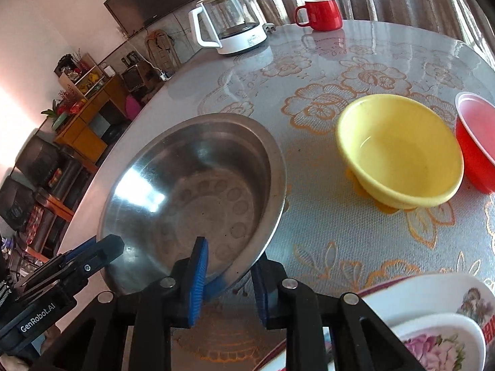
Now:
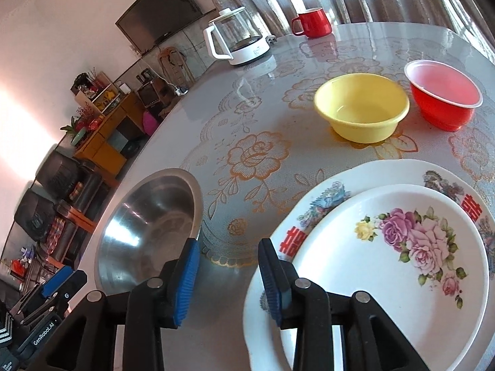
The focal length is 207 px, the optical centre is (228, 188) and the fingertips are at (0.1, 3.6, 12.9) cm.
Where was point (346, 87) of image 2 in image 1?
[377, 113]
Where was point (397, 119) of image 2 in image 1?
[447, 196]
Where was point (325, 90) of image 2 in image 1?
[351, 115]
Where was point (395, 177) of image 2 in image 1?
[438, 296]
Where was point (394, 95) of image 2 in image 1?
[441, 139]
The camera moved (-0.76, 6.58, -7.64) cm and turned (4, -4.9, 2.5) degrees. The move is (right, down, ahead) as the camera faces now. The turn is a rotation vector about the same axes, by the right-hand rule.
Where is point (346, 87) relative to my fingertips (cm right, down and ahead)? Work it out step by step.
Same point in image 1: (377, 113)
Lens distortion: significant, but it mostly cancels in the depth
With the camera's turn undone = (377, 113) rotated by (-4, 4.9, -2.5) degrees = (398, 118)
Shift in x = 398 - 346 = 52 px
Pixels from centre = 398 - 228 = 170 px
Depth = (focal length · move right - pixels from centre · move ahead) / shift = (207 · (-0.76) - 170 · (-7.64)) / 52 = (-157.32 - (-1298.8)) / 52 = 1141.48 / 52 = 22.0 cm
Right of the camera ≈ 15.9 cm
Down from the camera ≈ -13.6 cm
Offset = (right, down, depth) - fingertips = (15.9, -13.6, 22.0) - (0.1, 3.6, 12.9) = (15.8, -17.2, 9.1) cm
Would the fingertips close on that exact spot? no
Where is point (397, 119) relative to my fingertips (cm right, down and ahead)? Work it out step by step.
Same point in image 1: (447, 196)
Lens distortion: too large to triangulate
Estimated depth ≈ 13.6 cm
Right of the camera ≈ 15.8 cm
Down from the camera ≈ -6.5 cm
Offset = (right, down, depth) - fingertips = (15.8, -6.5, 13.6) - (0.1, 3.6, 12.9) = (15.7, -10.1, 0.7) cm
Would the fingertips close on that exact spot? no
